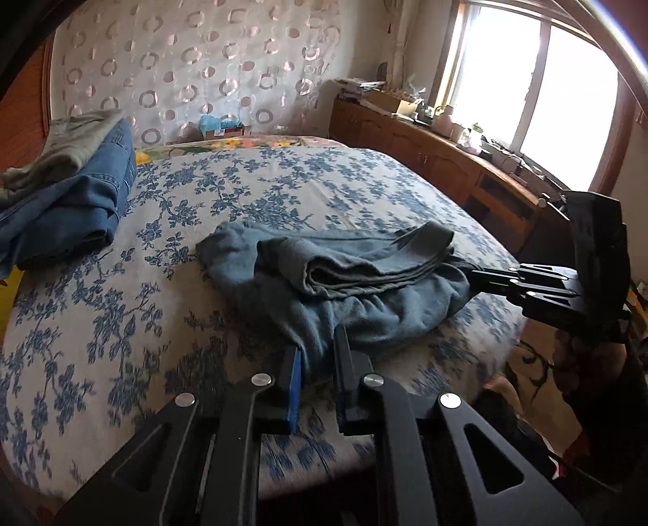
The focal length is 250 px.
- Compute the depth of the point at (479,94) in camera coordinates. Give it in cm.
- 118.8 centimeters or so.
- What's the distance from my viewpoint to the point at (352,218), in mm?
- Estimated at 289 millimeters.
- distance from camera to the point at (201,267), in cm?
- It's roughly 19.5 centimeters from the lens.
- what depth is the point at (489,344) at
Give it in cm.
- Looks like 18.7 centimeters.
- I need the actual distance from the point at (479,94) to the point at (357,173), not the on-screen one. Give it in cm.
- Around 178.5 centimeters.
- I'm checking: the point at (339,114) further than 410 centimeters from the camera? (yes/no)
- no
